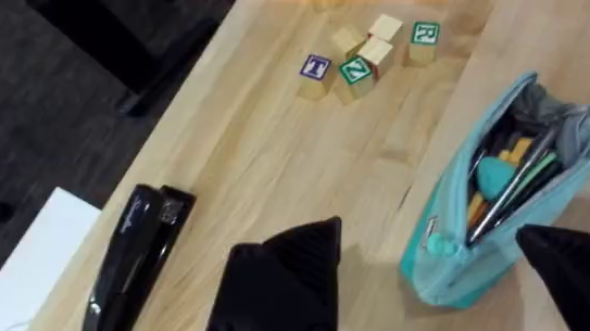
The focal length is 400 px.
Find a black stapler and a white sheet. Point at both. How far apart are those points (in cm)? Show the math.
Black stapler: at (133, 264), depth: about 40.5 cm
White sheet: at (35, 255), depth: about 77.2 cm
Gap in the image plane: about 38.6 cm
Depth gap = 77.2 - 40.5 = 36.7 cm
Total distance = sqrt(gap in the image plane^2 + depth gap^2) = sqrt(38.6^2 + 36.7^2) = 53.3 cm
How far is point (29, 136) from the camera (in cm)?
165.0
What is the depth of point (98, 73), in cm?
168.9
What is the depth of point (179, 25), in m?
1.659
